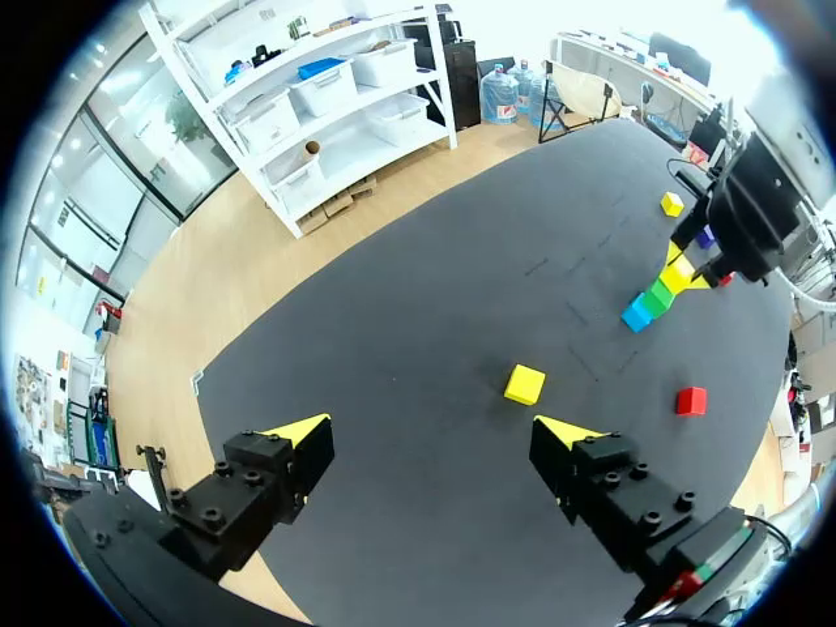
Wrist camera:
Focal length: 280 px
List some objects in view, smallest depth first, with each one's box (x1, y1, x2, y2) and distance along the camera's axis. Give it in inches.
- green cube: [641, 280, 674, 319], 8.7 in
- yellow cube: [504, 364, 546, 405], 9.6 in
- blue cube: [622, 294, 653, 333], 10.0 in
- white storage bin: [233, 88, 300, 154], 31.6 in
- white storage bin: [264, 146, 325, 213], 45.3 in
- white storage bin: [364, 93, 428, 146], 47.1 in

